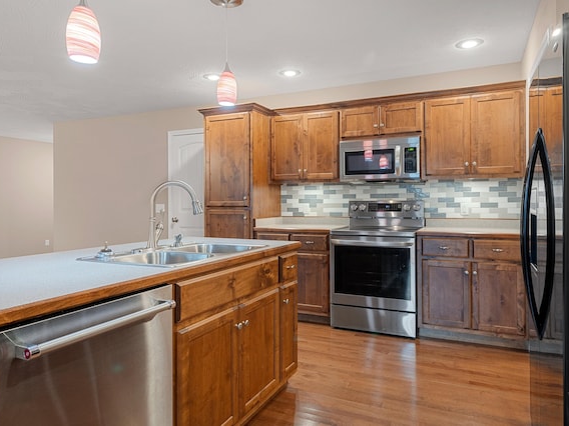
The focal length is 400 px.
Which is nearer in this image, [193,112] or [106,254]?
[106,254]

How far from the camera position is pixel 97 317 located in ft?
3.93

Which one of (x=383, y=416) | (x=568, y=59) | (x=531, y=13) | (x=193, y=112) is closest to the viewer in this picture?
(x=568, y=59)

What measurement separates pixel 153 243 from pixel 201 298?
0.74 metres

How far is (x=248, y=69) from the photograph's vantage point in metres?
3.79

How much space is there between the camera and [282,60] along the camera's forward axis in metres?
3.54

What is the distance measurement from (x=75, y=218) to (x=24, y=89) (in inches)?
86.7

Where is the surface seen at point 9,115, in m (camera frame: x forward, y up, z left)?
(5.76, 1.40, 3.93)

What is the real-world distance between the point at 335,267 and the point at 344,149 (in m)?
1.16

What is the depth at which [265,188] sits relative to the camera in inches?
169

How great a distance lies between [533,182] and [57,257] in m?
2.14

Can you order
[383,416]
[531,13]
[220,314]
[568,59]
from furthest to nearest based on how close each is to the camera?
1. [531,13]
2. [383,416]
3. [220,314]
4. [568,59]

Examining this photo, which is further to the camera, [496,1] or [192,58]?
[192,58]

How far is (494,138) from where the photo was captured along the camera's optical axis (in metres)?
3.39

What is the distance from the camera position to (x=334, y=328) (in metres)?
3.67

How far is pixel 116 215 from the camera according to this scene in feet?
18.9

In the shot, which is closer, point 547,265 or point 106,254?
point 547,265

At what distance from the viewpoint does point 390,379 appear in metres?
2.58

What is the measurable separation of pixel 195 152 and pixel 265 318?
348 centimetres

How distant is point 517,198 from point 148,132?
4.53 metres

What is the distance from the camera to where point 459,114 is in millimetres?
3506

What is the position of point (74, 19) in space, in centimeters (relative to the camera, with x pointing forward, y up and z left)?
(161, 78, 84)

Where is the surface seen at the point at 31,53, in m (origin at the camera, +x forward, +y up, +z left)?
(3.45, 1.37, 2.17)
